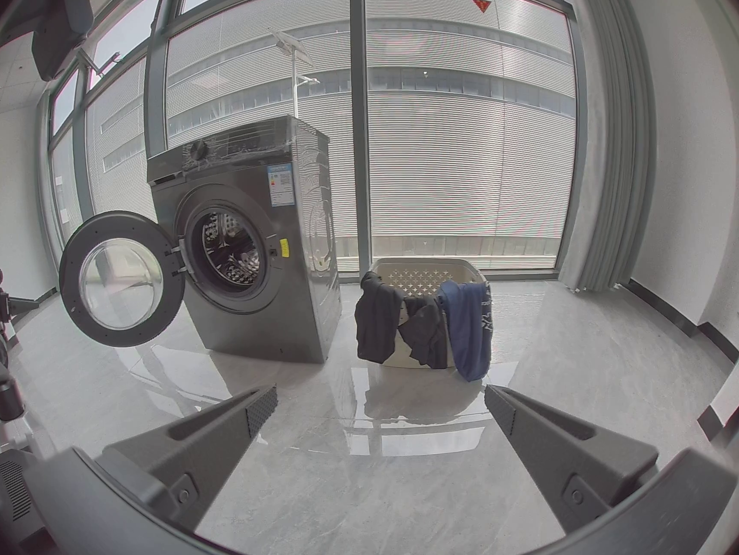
width across the black garment at (424,331) (inches): 5.5
est. distance the black garment at (424,331) to the blue garment at (467,303) (inches): 5.8
camera range to the black garment at (424,331) (inches): 25.1
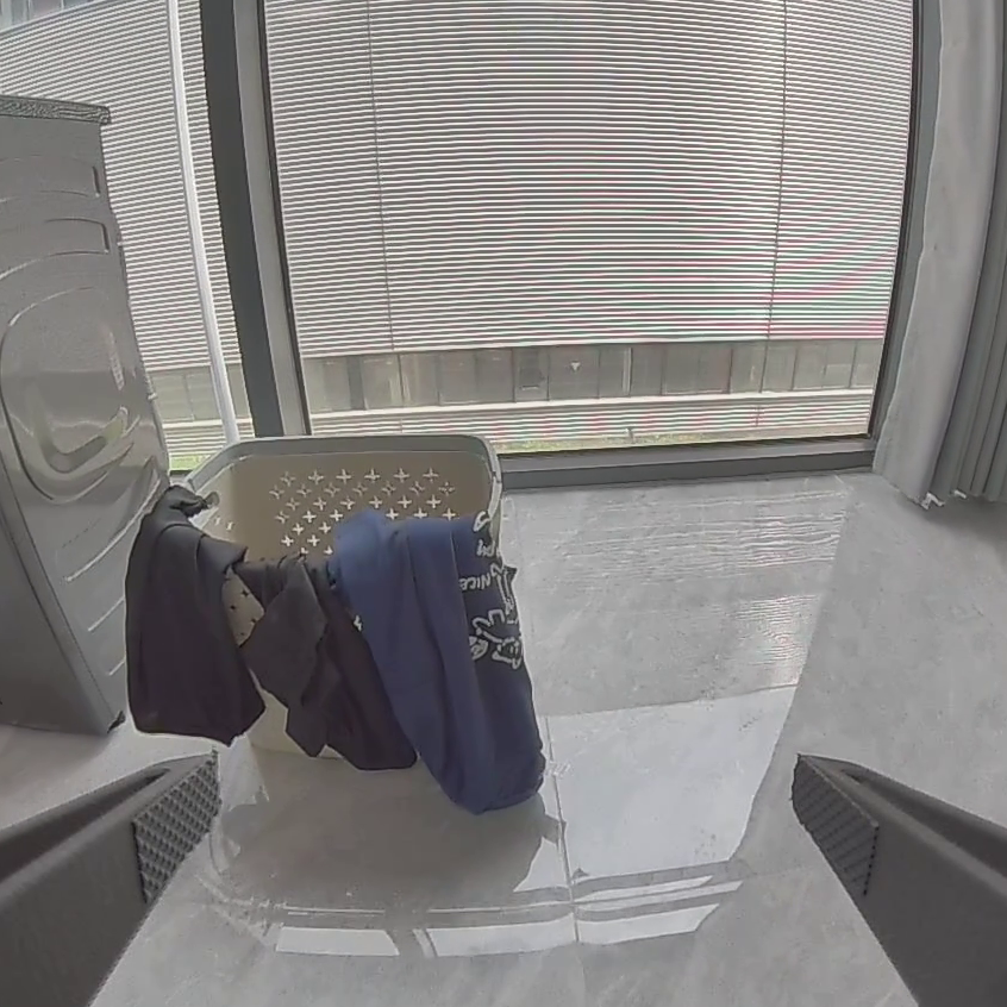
width across the blue cloth at (429,588) (inches): 5.8
est. distance the black garment at (310,652) to the basket at (277,493) (inches): 13.1
camera range to the basket at (277,493) (inches): 33.2
